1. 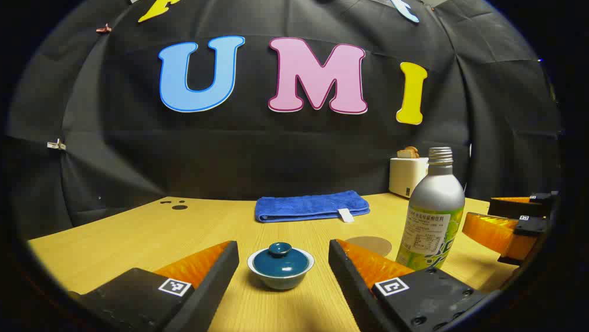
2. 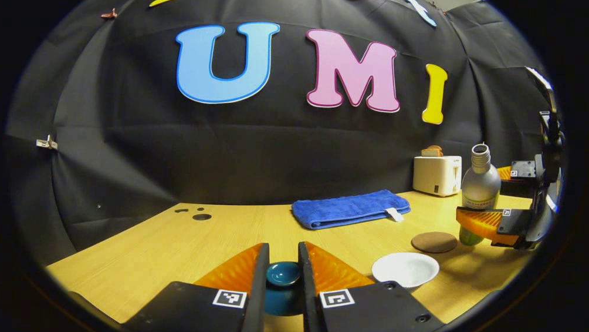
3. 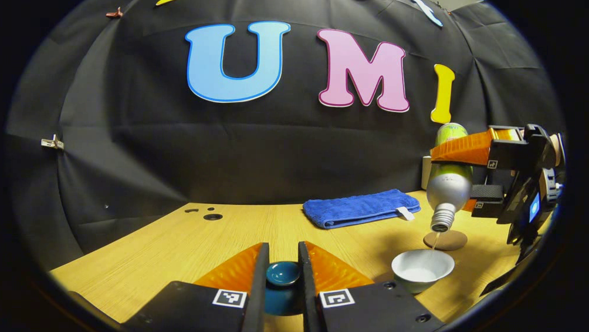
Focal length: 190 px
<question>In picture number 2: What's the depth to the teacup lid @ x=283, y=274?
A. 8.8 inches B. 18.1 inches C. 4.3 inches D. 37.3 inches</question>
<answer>C</answer>
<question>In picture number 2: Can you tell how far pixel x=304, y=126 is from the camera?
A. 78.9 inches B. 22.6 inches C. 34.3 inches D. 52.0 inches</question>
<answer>B</answer>
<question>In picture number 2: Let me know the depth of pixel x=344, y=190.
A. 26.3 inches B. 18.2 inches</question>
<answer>A</answer>
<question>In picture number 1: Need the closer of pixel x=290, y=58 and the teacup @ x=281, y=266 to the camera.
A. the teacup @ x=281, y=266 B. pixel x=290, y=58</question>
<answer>A</answer>
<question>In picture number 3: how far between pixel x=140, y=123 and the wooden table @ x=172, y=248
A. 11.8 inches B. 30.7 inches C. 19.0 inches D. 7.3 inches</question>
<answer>C</answer>
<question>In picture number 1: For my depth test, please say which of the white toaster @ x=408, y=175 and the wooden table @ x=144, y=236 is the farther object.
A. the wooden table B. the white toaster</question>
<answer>B</answer>
